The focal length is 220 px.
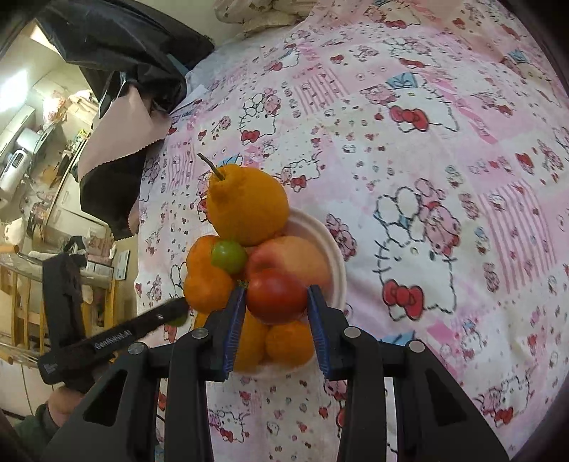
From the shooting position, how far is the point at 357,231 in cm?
21.8

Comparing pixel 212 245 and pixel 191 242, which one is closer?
pixel 212 245

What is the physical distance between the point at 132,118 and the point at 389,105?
60.5cm

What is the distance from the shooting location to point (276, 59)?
445 millimetres

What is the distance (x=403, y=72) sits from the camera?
0.226 meters

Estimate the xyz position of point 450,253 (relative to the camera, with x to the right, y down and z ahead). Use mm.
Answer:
(164, 17, 158)

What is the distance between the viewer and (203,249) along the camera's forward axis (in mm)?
223

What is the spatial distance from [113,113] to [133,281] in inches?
51.23

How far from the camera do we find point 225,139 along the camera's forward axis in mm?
400

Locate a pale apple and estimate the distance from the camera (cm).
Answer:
[295, 259], 18.2 cm

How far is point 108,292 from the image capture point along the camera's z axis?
1.227m

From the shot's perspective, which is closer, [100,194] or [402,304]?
[402,304]

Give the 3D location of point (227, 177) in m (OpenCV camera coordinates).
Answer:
(-0.041, -0.050, 0.178)

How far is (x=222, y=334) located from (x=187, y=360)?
20mm

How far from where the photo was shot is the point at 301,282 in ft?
0.401

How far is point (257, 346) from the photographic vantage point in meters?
0.182

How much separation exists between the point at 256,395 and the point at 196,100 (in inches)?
30.45

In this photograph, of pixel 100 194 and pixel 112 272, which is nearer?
pixel 100 194

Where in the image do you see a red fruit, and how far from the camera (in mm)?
[275, 296], 110 mm
